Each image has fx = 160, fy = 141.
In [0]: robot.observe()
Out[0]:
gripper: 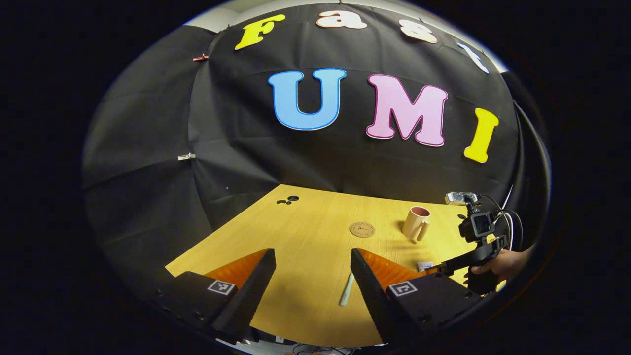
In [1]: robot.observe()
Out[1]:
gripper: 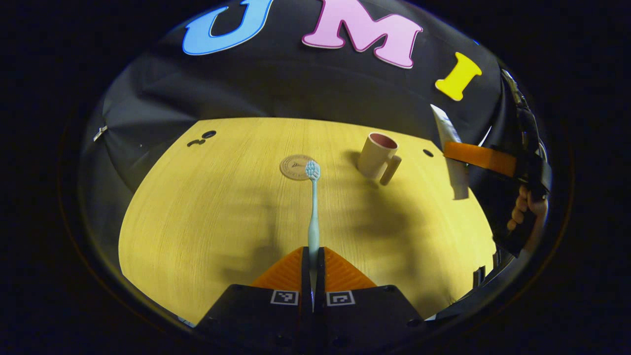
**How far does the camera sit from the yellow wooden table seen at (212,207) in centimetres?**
25.6 cm

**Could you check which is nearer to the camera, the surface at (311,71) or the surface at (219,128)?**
The surface at (311,71)

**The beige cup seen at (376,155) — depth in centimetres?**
33.1 cm

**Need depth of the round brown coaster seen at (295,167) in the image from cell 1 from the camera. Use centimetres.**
37.7 cm

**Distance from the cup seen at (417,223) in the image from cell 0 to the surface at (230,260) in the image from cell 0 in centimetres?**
56.3 cm

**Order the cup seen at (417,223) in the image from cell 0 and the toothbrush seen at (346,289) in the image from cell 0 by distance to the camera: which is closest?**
The toothbrush

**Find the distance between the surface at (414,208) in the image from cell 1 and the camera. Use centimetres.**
32.9 cm

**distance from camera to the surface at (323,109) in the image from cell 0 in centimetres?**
57.5 cm

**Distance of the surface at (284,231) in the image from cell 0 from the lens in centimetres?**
47.3 cm

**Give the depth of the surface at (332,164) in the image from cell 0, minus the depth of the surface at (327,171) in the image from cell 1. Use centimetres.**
32.7 cm

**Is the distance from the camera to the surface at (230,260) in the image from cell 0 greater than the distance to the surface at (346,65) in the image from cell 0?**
No

